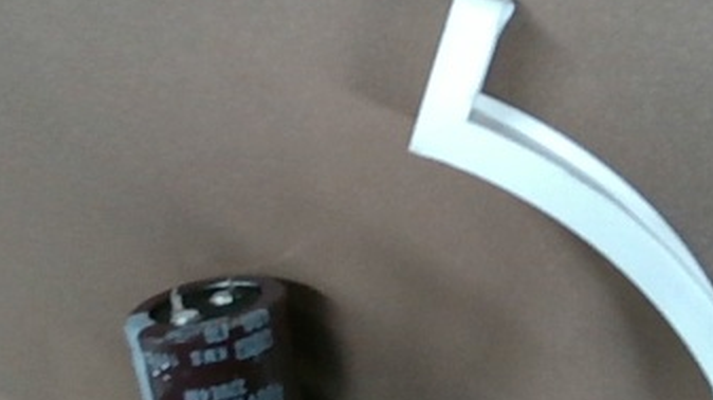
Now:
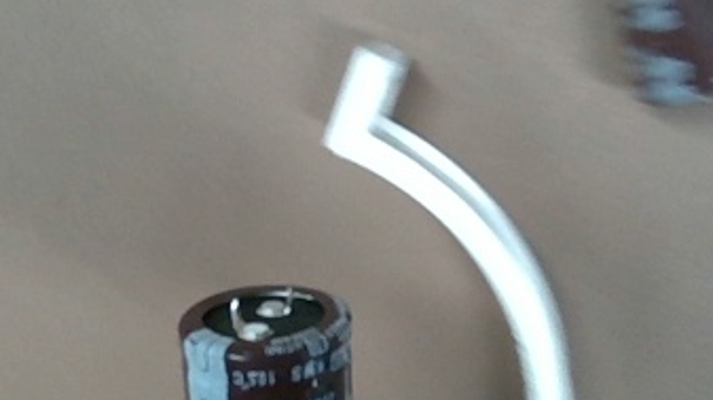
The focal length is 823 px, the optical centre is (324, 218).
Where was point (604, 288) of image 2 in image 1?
out of view
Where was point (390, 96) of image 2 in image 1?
[486, 59]
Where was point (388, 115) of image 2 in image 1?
[481, 87]
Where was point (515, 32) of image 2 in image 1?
out of view
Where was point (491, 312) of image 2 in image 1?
[649, 365]
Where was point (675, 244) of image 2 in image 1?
out of view
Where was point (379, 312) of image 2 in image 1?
[481, 373]
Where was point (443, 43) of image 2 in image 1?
out of view
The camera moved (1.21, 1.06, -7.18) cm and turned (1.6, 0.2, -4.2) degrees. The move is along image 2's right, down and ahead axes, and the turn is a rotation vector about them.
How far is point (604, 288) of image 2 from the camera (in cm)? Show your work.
Same point in image 1: out of view, so can't triangulate
Depth by eye ≈ 21.5 cm
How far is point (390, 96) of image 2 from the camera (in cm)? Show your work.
Same point in image 1: (486, 59)
Lens distortion: small
Corrected for the turn = (486, 59) rotated by (-1.6, -0.2, 4.2) degrees = (493, 95)
Parallax in x = 493 - 390 = 103 px
Pixels from centre = 493 - 324 = 169 px
Depth = (focal length · move right - pixels from centre · move ahead) / parallax = (823 · 1.21 - 169 · (-7.18)) / 103 = (995.83 - (-1213.42)) / 103 = 2209.25 / 103 = 21.4 cm
